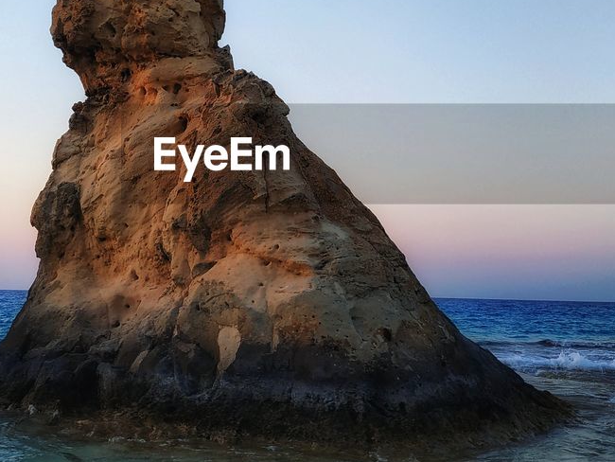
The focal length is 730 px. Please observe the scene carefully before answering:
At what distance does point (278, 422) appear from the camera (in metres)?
10.8

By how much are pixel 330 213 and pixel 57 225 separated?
20.2ft

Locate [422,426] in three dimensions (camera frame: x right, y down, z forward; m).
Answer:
(1.65, 2.78, 10.84)

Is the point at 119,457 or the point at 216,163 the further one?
the point at 216,163

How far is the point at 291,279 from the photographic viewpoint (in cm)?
1181

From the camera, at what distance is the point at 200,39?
14.9 m

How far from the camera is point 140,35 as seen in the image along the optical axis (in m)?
14.7

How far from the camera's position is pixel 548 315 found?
76097mm

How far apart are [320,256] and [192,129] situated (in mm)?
3706

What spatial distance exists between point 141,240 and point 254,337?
3.82 meters

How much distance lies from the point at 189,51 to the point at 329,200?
450 centimetres

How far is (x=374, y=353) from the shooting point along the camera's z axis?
440 inches

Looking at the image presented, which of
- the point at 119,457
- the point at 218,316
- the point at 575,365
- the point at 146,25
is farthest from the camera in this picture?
the point at 575,365

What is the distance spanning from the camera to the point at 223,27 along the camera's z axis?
52.4ft

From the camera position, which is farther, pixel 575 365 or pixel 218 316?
pixel 575 365

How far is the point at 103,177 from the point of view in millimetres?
14859

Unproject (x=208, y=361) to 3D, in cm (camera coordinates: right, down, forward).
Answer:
(-157, 203, 1179)

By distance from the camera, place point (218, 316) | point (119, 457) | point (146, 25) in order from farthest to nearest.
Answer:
point (146, 25) → point (218, 316) → point (119, 457)

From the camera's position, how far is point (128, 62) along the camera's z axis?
50.9 ft

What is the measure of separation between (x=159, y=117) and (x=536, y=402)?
29.2 feet

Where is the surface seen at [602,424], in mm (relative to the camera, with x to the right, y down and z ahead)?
(5246, 3407, 13435)

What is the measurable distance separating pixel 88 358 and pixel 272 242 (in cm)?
406

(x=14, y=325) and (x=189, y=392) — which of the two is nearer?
(x=189, y=392)
